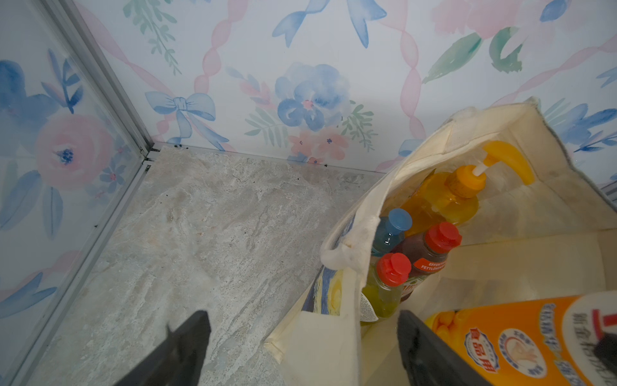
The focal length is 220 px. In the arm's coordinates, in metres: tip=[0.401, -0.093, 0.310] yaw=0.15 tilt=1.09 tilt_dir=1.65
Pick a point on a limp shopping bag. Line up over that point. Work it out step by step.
Limp shopping bag: pixel (538, 248)
Going straight down, the gripper lands at: (280, 349)
Offset right in the picture ≈ 0.301 m
Offset up in the picture ≈ 0.088 m
Picture right, in the arm's axes = (cos(yaw), sin(yaw)) = (cos(0.15), sin(0.15)) = (0.989, 0.149)
Picture up, in the arm's axes = (-sin(yaw), cos(yaw)) = (-0.149, 0.989)
Move = offset right * picture right + offset up * picture up = 0.301 * (0.989, 0.149) + 0.088 * (-0.149, 0.989) = (0.285, 0.132) m
New position = tip + move = (0.401, -0.093) + (0.285, 0.132) = (0.686, 0.039) m
Distance to move = sqrt(0.285^2 + 0.132^2) = 0.314 m
Already lined up (within 0.02 m)? 0.314 >= 0.02, so no
